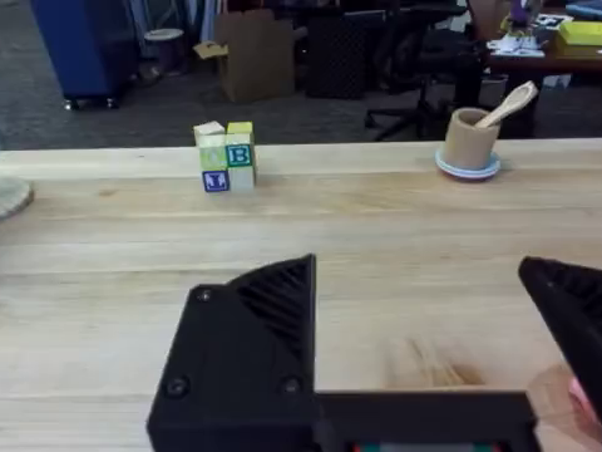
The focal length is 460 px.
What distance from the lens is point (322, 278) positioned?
43.1cm

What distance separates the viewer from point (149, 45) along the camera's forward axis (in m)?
3.892

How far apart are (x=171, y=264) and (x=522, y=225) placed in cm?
37.0

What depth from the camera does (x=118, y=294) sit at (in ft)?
1.388

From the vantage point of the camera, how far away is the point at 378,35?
2.975 metres

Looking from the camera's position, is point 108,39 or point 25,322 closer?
point 25,322

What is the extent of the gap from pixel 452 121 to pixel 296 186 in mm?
206

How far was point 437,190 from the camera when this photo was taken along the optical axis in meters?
0.548

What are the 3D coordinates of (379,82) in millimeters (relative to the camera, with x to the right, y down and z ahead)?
(561, -1023, 3251)

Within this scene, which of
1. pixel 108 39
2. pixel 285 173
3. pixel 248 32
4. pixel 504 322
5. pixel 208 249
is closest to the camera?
pixel 504 322

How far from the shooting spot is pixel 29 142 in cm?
280.1

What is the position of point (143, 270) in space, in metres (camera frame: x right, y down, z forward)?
(-0.153, 0.043, 0.450)

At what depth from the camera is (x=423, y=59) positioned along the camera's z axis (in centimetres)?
210.4

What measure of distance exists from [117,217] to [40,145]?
266.3 cm

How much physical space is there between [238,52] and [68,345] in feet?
9.541

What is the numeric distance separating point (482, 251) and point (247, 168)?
0.281 m

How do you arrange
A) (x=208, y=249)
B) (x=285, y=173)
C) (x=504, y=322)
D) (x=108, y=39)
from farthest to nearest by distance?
(x=108, y=39)
(x=285, y=173)
(x=208, y=249)
(x=504, y=322)

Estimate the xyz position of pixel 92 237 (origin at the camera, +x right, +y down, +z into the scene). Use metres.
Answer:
(-0.222, 0.013, 0.495)

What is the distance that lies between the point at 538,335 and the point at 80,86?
3.370m

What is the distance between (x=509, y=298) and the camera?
0.400m

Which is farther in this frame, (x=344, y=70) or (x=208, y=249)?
(x=344, y=70)

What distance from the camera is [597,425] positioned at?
0.987 feet

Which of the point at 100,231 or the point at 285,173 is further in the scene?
the point at 285,173
